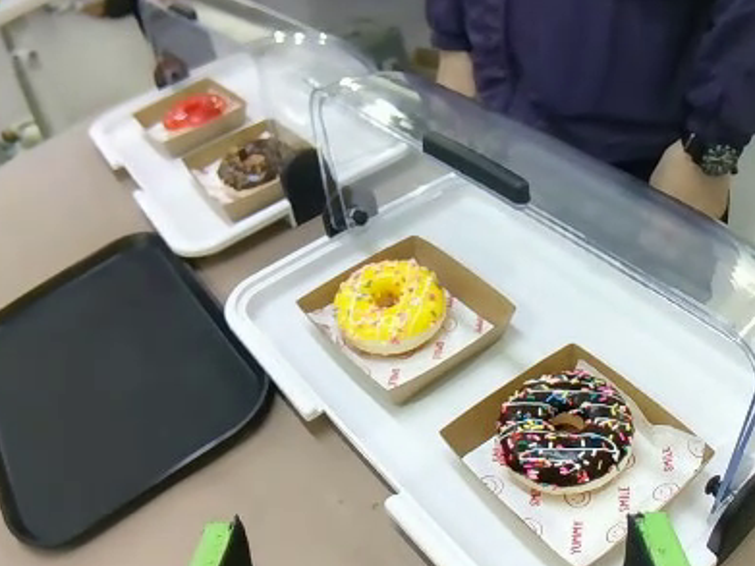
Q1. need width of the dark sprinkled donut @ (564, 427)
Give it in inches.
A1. Approximately 3.6 in

